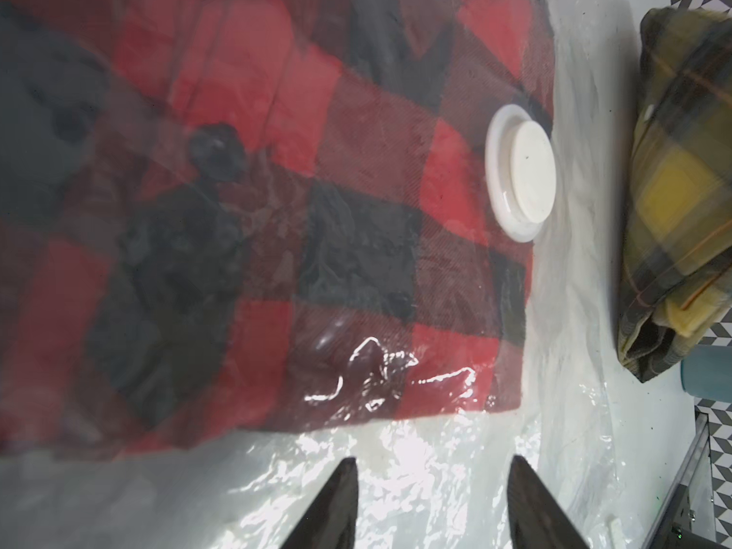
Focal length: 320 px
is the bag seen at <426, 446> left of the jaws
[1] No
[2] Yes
1
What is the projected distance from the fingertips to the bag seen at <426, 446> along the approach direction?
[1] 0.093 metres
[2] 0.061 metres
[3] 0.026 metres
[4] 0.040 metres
4
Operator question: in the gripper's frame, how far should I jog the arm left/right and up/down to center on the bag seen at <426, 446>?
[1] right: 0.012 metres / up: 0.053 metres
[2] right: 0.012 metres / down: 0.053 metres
2
